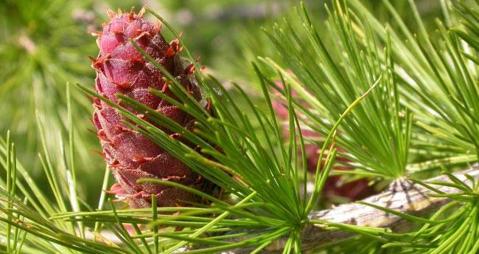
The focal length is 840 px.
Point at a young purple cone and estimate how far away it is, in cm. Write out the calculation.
Location: (135, 86)
Endpoints: (125, 14), (158, 204)
Size in the image = √((158 - 125)² + (204 - 14)²) = 193 px
Actual size ≈ 3.6 cm
Depth = focal length · actual size / size in the image = 840 · 3.6 / 193 = 15.7 cm
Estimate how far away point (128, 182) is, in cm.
16.3
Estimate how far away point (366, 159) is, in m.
0.17
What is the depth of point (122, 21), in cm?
15.8
